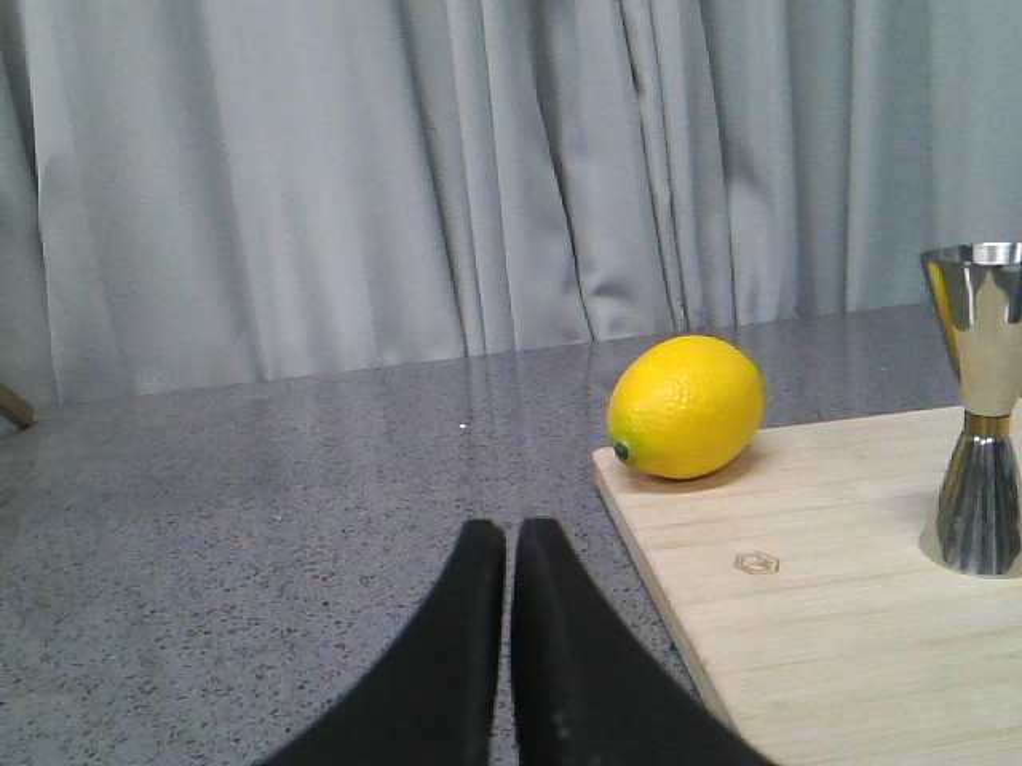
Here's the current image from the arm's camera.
Does the lemon at pixel 687,407 fit in 50 mm of space side to side?
Answer: No
Give an estimate of the distance between the wooden board at pixel 864,653 and the jigger at pixel 974,530.
Answer: 73 mm
